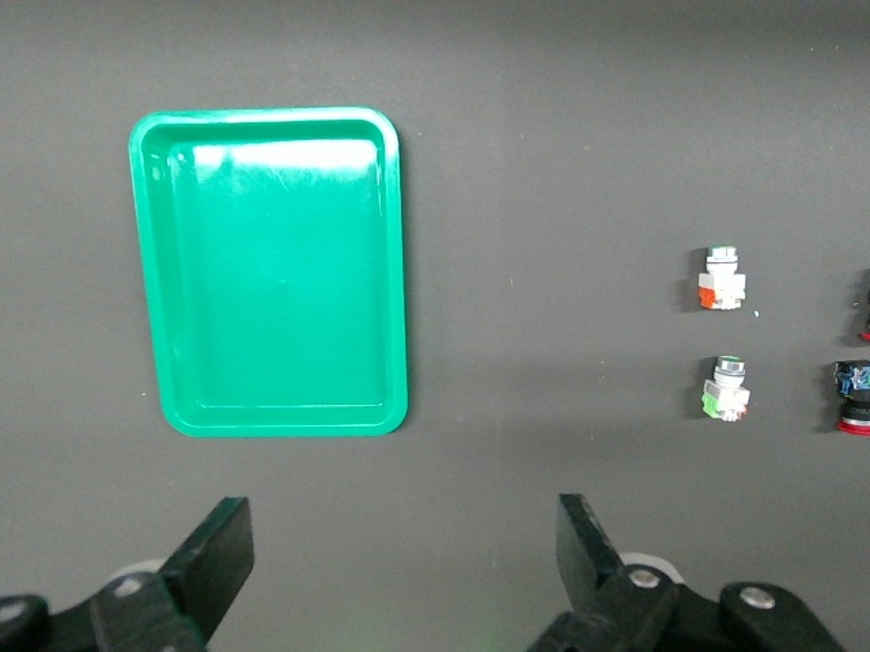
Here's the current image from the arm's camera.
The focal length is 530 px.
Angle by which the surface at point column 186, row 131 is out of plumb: 37 deg
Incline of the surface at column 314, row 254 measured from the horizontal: 0 deg
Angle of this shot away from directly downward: 11 deg
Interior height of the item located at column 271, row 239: 2.8cm
